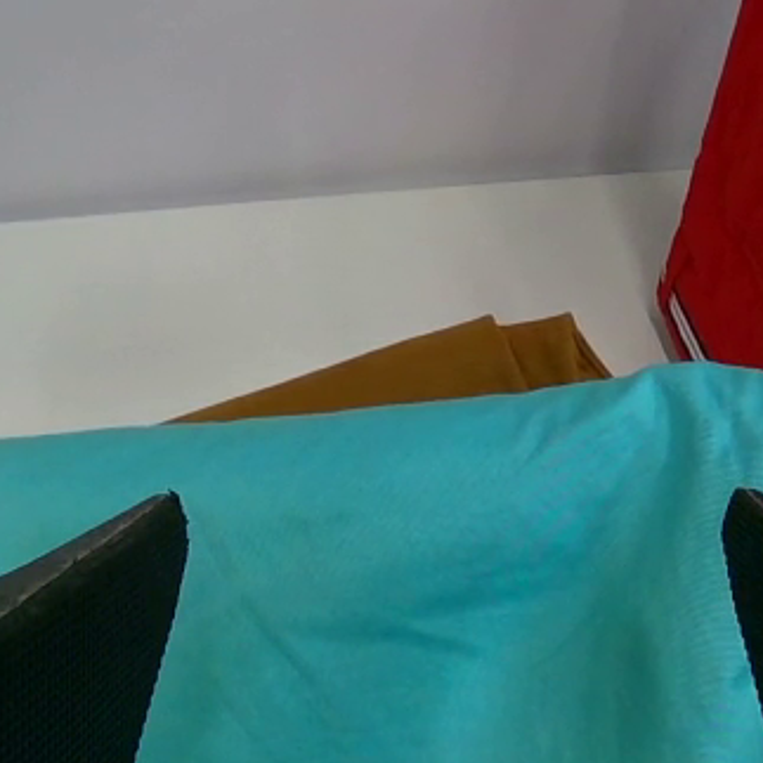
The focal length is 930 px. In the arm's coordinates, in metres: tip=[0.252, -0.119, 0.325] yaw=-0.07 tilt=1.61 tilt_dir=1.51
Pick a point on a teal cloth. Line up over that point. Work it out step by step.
Teal cloth: at (407, 634)
Going straight down, the gripper lands at: (440, 744)
Offset right in the image ≈ -0.008 m
Offset up in the image ≈ 0.020 m
Image right, in the arm's axes = (cos(yaw), sin(yaw)) = (cos(-0.07), sin(-0.07)) = (0.998, -0.070)
Image up, in the arm's axes = (-sin(yaw), cos(yaw)) = (0.070, 0.998)
Move = offset right * image right + offset up * image up = -0.008 * (0.998, -0.070) + 0.020 * (0.070, 0.998) = (-0.007, 0.021) m
New position = tip + move = (0.252, -0.119) + (-0.007, 0.021) = (0.245, -0.098) m
Length of the move = sqrt((-0.007)^2 + 0.021^2) = 0.022 m
Lined up before moving (within 0.02 m)? 0.022 >= 0.02, so no
